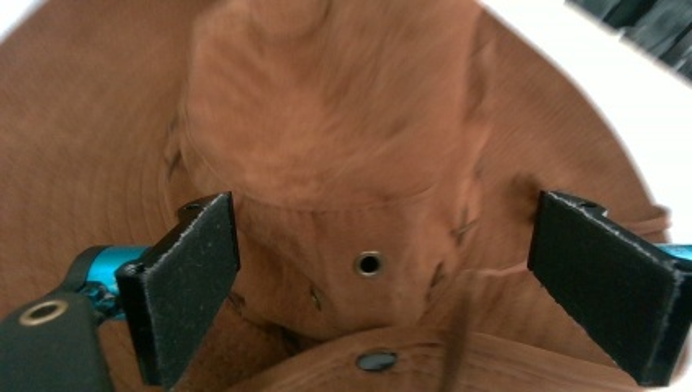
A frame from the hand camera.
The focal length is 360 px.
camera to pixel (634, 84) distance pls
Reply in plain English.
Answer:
Estimated at 32.1 cm.
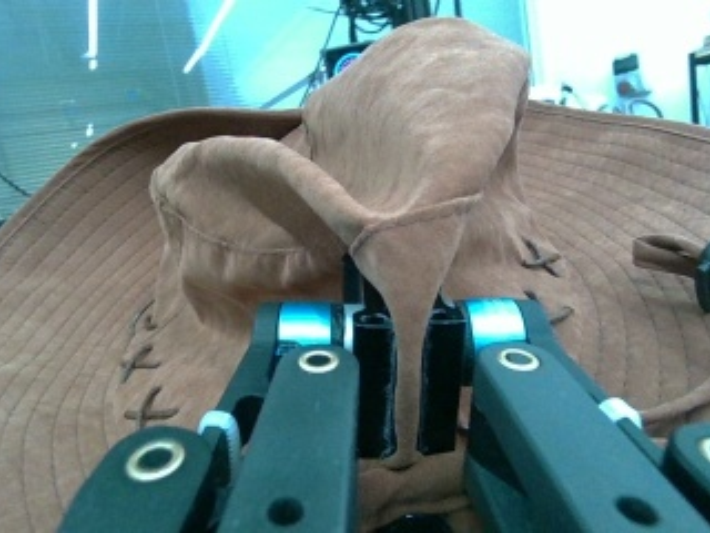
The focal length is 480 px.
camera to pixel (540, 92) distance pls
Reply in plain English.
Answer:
Estimated at 279.4 cm.
